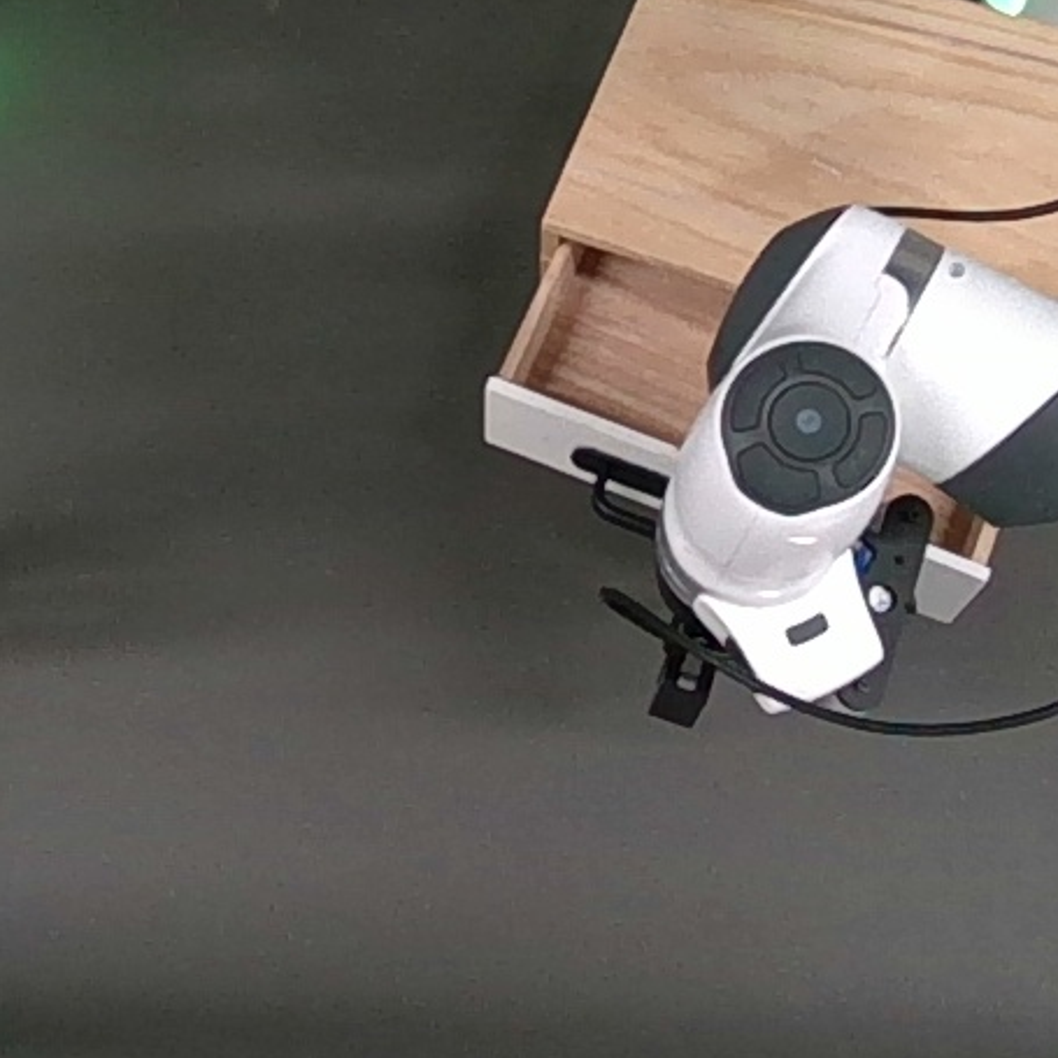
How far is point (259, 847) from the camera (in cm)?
103.9
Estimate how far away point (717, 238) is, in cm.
94.9
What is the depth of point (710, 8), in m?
1.01
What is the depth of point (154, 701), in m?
1.08
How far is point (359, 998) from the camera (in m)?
1.00
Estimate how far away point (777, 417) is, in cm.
59.6
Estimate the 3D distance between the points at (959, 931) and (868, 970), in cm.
6.6
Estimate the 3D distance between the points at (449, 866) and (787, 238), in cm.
53.1
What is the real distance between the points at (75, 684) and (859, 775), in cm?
55.2
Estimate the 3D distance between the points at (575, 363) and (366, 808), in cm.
33.6
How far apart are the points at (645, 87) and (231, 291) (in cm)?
37.4
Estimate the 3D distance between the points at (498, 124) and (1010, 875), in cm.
68.1
